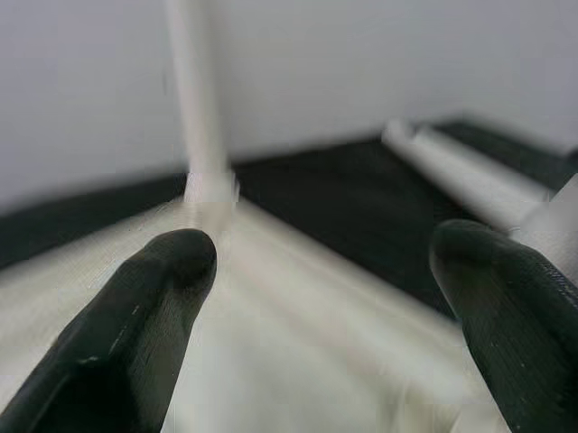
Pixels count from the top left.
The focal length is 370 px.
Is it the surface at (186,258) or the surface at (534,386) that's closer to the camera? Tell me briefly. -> The surface at (534,386) is nearer the lens.
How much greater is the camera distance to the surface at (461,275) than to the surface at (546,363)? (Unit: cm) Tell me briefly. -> 2.6 cm behind.
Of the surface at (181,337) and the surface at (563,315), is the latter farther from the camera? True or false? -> false
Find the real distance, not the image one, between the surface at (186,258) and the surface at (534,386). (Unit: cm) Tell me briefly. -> Straight line: 7.2 cm.
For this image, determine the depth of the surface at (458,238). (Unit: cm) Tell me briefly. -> 9.1 cm from the camera.
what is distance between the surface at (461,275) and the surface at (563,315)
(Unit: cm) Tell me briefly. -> They're about 2.7 cm apart.
